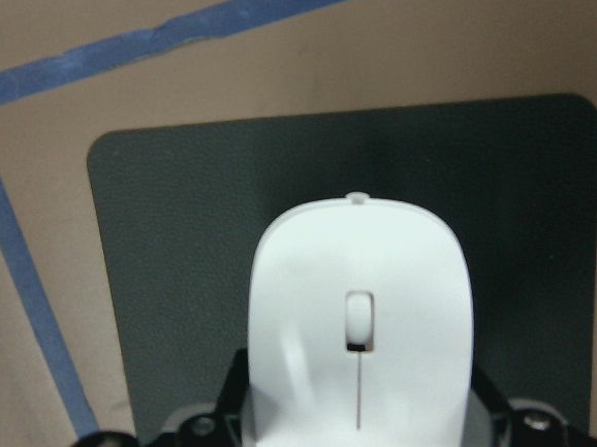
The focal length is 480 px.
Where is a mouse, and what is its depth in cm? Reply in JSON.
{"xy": [362, 315], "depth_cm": 12.3}
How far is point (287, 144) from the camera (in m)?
0.157
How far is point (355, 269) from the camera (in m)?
0.121
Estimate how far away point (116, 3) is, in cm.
15.2
